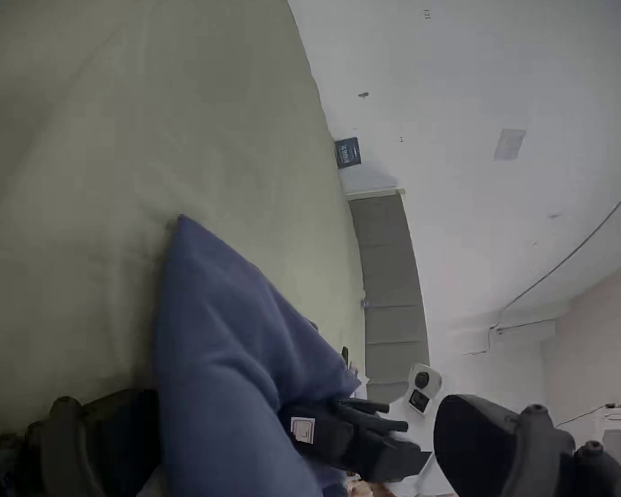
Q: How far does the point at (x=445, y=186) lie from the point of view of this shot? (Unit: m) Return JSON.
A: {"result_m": 1.367}
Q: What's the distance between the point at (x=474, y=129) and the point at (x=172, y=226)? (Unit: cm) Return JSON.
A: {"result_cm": 137.5}
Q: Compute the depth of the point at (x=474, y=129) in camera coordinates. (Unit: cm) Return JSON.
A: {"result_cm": 100.7}
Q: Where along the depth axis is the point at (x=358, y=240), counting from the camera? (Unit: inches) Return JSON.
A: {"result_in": 48.7}
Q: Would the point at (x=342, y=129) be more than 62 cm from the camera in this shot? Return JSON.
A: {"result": true}
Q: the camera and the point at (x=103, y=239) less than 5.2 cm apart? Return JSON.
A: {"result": false}
